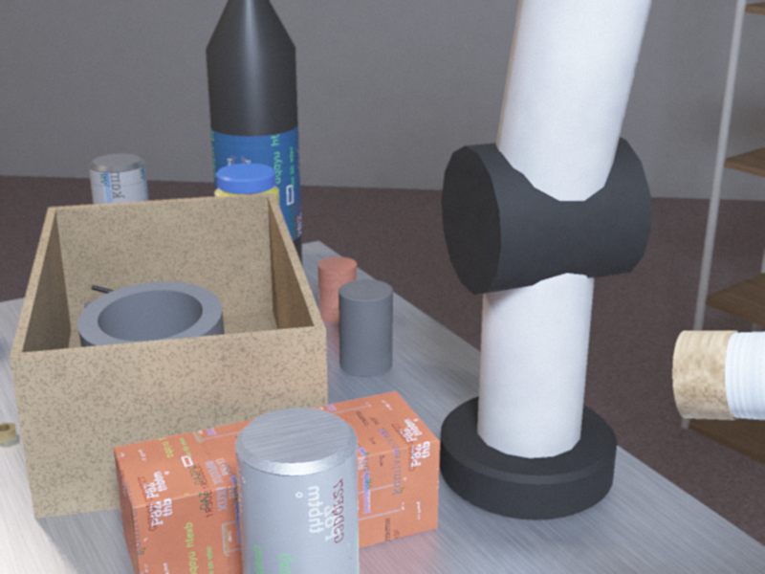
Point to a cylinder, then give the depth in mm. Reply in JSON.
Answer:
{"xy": [365, 327], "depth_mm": 857}

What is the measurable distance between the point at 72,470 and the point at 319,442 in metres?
0.221

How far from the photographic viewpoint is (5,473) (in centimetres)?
74.1

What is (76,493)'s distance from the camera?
69.1 cm

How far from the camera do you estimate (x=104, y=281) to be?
0.944 metres

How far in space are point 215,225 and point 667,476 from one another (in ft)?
4.660

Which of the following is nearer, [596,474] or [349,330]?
[596,474]

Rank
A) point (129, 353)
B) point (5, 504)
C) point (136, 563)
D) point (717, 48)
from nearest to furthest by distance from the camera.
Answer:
point (136, 563), point (129, 353), point (5, 504), point (717, 48)

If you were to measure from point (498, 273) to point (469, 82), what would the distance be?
3.133 m

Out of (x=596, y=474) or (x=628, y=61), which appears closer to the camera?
(x=628, y=61)

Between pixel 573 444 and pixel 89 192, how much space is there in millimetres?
3344

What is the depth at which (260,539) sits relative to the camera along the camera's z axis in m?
0.551

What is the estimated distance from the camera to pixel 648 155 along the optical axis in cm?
369.4

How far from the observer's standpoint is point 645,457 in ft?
7.048

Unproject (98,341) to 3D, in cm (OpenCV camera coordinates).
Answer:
(-19.9, 3.8, 72.4)

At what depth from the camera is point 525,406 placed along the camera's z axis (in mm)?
682

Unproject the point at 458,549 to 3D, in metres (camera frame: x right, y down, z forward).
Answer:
(0.049, 0.168, 0.661)

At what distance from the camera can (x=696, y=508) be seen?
2.304ft
